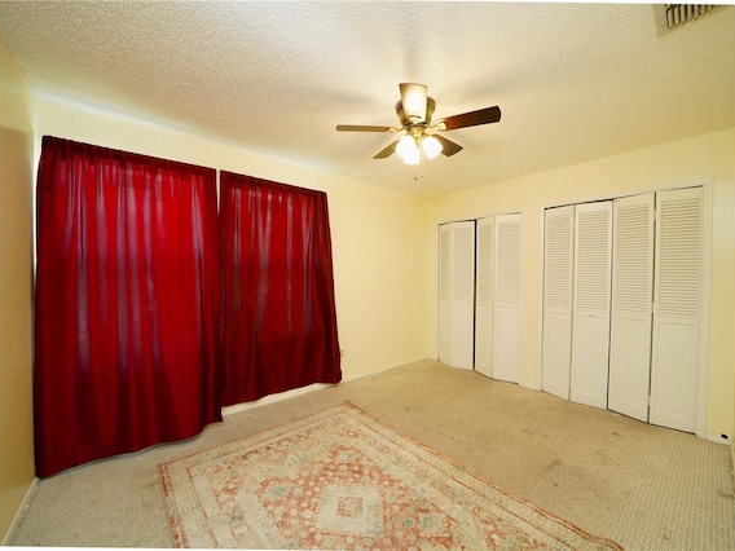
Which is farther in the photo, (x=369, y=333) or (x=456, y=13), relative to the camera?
(x=369, y=333)

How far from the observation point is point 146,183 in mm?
2328

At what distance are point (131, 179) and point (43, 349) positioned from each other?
1241 millimetres

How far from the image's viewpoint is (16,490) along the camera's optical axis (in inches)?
65.6

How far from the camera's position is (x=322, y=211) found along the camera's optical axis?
3.31 meters

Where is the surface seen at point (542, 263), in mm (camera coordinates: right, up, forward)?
(1989, 140, 3261)

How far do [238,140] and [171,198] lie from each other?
0.75m

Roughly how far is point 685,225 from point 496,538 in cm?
279

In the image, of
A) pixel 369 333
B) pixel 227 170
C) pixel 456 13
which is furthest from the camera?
pixel 369 333

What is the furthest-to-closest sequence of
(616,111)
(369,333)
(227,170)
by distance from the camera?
1. (369,333)
2. (227,170)
3. (616,111)

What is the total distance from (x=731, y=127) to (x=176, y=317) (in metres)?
4.48

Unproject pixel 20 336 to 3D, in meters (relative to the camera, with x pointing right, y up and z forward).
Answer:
(-1.93, -0.34, 1.78)

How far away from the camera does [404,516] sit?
161 cm

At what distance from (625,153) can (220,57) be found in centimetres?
333

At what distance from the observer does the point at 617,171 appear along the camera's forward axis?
2.69m

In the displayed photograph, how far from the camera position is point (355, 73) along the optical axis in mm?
1695

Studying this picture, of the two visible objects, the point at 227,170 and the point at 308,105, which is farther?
the point at 227,170

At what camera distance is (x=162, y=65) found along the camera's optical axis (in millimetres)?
1705

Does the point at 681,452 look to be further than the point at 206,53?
Yes

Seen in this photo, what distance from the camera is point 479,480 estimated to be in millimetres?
1862

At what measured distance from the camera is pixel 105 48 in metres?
1.59

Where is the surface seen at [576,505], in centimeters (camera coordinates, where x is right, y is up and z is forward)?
(120, -131, 164)

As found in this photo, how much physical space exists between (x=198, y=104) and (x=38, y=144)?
3.41ft
